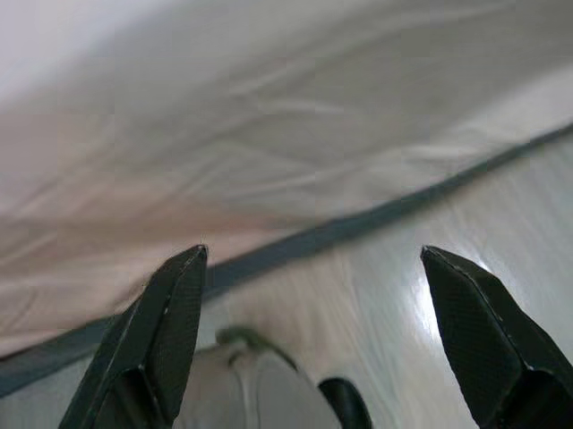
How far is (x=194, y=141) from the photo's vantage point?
0.592ft

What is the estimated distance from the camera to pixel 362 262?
539 millimetres

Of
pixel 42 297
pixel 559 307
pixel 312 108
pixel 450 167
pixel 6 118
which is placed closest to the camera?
pixel 6 118

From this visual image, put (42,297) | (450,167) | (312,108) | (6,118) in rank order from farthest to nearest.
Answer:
(450,167) > (42,297) > (312,108) > (6,118)

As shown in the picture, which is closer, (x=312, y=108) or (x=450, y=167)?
(x=312, y=108)

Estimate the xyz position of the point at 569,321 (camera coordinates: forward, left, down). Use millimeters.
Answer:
(473, -371, 145)

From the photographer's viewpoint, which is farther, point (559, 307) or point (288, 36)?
point (559, 307)

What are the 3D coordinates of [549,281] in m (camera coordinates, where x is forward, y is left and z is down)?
(0.488, -0.355, 0.097)

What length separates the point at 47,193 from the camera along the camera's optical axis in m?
0.18

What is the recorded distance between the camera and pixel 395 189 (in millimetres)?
300

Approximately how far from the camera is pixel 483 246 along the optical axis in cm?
51.3

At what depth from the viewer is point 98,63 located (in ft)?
0.46

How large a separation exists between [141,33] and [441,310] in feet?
0.46

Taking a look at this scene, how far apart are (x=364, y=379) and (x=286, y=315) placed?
14.0 centimetres

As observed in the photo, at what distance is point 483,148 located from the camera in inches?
11.65

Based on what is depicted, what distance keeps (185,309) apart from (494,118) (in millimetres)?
288

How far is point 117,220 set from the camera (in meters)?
0.21

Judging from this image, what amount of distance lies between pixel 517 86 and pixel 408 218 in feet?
0.96

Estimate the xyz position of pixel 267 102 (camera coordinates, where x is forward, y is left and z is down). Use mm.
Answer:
(177, 10, -53)

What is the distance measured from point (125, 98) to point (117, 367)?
4.85 inches

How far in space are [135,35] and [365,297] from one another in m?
0.47

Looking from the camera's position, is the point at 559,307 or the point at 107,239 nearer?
the point at 107,239

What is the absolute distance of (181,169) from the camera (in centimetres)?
19.2
